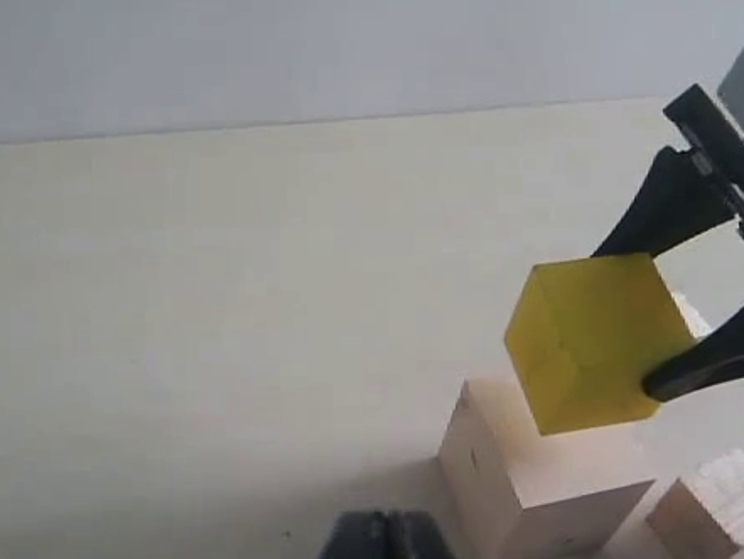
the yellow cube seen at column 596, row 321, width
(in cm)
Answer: I'd put it at 8.0 cm.
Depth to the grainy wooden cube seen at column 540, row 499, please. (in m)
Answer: 0.408 m.
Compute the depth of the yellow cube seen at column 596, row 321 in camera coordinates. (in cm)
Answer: 35.9 cm, roughly.
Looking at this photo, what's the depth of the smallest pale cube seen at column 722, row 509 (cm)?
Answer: Around 45.7 cm.
